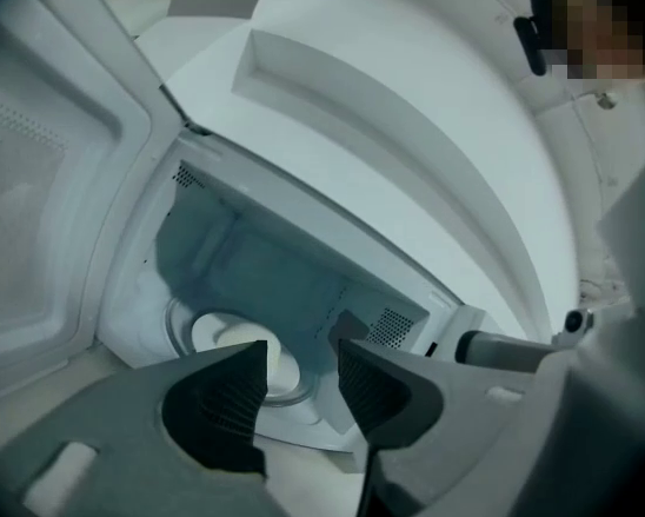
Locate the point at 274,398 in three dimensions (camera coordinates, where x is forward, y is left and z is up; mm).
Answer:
(168, 51, -160)

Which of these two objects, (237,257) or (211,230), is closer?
(211,230)

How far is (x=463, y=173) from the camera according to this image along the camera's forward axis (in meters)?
0.49

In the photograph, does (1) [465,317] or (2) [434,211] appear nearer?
(1) [465,317]

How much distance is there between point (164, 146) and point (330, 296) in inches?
15.76

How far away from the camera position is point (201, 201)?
19.4 cm

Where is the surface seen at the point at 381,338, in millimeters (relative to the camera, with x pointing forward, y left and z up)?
(220, -79, -105)

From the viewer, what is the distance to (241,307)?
0.36 metres

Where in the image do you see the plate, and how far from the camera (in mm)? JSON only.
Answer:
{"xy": [224, 339], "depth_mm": 189}

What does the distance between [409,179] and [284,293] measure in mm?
551

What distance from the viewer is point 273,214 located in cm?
13.8

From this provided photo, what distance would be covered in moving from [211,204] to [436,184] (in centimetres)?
72.4

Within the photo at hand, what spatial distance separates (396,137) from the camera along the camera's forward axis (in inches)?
20.62

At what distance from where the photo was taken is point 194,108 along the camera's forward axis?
0.33m

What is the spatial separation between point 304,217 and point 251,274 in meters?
0.29

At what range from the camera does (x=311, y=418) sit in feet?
0.57

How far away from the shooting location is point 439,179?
23.11 inches

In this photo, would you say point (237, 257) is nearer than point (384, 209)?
Yes
